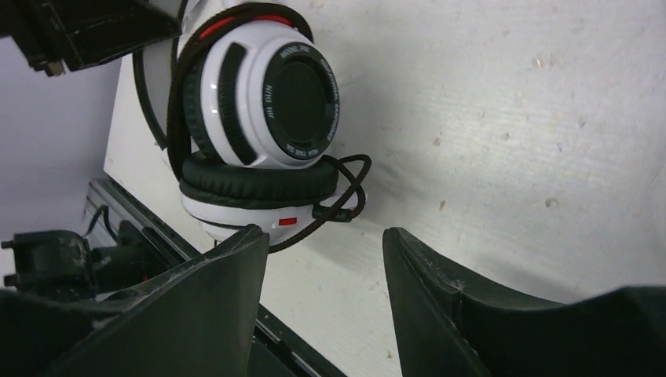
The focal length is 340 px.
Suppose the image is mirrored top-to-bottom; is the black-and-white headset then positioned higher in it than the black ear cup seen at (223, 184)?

no

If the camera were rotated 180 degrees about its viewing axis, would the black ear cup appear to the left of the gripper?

no

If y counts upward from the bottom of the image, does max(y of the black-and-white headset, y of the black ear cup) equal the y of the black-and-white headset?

yes

